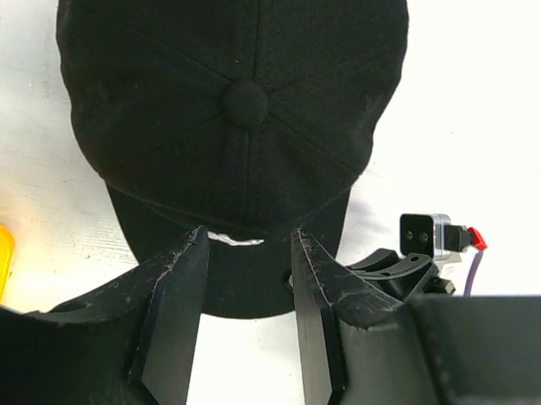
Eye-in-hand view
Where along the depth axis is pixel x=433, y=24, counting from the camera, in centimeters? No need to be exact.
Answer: Pixel x=433, y=24 sits 46 cm from the camera.
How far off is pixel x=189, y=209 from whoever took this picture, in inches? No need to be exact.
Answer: The depth of pixel x=189, y=209 is 7 in.
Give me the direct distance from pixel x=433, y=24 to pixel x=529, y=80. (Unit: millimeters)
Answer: Measured point to point, pixel x=433, y=24 and pixel x=529, y=80 are 183 mm apart.
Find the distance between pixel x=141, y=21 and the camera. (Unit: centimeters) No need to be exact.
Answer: From where the picture was taken, pixel x=141, y=21 is about 15 cm away.
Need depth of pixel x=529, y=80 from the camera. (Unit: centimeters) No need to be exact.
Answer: The distance between the lens and pixel x=529, y=80 is 53 cm.
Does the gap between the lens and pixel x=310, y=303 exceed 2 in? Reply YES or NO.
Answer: YES
